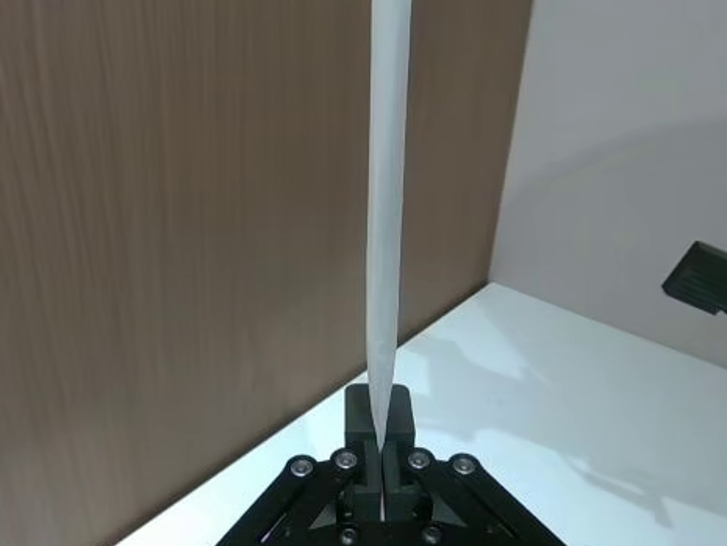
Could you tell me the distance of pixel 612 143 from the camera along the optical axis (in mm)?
582

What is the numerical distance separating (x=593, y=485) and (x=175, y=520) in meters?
0.29

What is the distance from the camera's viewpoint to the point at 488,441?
19.05 inches

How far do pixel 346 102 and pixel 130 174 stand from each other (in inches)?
6.65

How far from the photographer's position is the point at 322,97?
0.40 metres

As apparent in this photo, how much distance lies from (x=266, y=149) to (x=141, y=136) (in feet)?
0.29

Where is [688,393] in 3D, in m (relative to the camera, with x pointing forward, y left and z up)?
(0.561, -0.295, -0.109)

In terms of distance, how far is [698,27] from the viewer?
19.92 inches

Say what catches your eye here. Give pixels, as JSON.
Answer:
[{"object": "straw", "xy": [386, 202]}]

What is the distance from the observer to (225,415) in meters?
0.43

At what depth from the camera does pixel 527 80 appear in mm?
607

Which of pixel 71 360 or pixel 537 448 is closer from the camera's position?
pixel 71 360

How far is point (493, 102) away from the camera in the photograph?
1.914 feet

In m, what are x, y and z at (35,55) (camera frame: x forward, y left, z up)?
(0.250, 0.136, 0.090)

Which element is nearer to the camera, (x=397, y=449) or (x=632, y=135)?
(x=397, y=449)

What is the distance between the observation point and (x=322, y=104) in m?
0.40

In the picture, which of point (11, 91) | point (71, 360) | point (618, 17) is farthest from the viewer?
point (618, 17)

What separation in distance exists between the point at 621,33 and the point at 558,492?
0.39 metres
